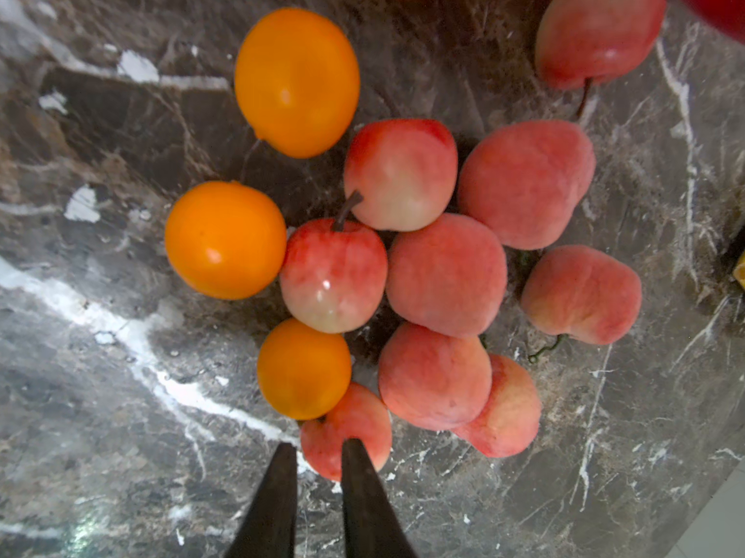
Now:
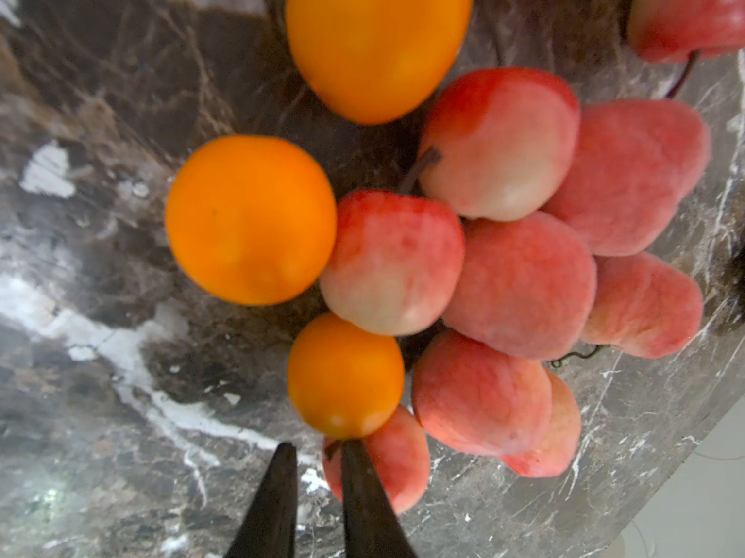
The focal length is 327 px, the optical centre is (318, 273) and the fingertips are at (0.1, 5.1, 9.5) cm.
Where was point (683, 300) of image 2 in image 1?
[619, 287]
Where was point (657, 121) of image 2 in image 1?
[543, 137]
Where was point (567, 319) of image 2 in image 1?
[476, 297]
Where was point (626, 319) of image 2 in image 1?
[570, 308]
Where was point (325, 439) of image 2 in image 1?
[297, 419]
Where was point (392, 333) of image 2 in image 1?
[335, 331]
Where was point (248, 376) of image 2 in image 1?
[234, 361]
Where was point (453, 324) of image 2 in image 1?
[400, 312]
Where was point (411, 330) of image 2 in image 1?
[350, 328]
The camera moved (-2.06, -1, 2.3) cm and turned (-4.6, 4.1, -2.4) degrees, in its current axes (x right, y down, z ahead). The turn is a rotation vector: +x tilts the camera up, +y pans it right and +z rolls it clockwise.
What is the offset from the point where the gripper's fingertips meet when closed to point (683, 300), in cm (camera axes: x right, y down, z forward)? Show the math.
In image 1: (619, 287)
Lens distortion: small
With the camera's turn undone = (619, 287) rotated by (4.6, -4.1, 2.4) degrees = (578, 272)
Shift in x = 578 - 683 = -105 px
Pixels from centre = 578 - 318 = 260 px
Depth = (focal length * move right - pixels from centre * move ahead) / shift = (327 * (-2.06) - 260 * 2.3) / (-105) = (-673.62 - 598) / (-105) = -1271.62 / (-105) = 12.1 cm
Right of the camera = (x - centre x) * depth / focal length = (683 - 318) * 12.1 / 327 = 13.5 cm
Down from the camera = (y - centre y) * depth / focal length = (300 - 273) * 12.1 / 327 = 1.0 cm
From the fingertips = (right, down, depth) - fingertips = (13.5, 1.0, 12.1) - (0.1, 5.1, 9.5) = (13.4, -4.1, 2.6) cm
Between the fingers? no
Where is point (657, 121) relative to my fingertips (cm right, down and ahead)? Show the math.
In image 1: (543, 137)
Lens distortion: small
With the camera's turn undone = (543, 137) rotated by (4.6, -4.1, 2.4) degrees = (523, 121)
Shift in x = 523 - 657 = -134 px
Pixels from centre = 523 - 318 = 205 px
Depth = (focal length * move right - pixels from centre * move ahead) / shift = (327 * (-2.06) - 205 * 2.3) / (-134) = (-673.62 - 471.5) / (-134) = -1145.12 / (-134) = 8.5 cm
Right of the camera ~ 8.9 cm
Down from the camera ~ -3.7 cm
From the fingertips = (right, down, depth) - fingertips = (8.9, -3.7, 8.5) - (0.1, 5.1, 9.5) = (8.8, -8.8, -1.0) cm
Between the fingers? no
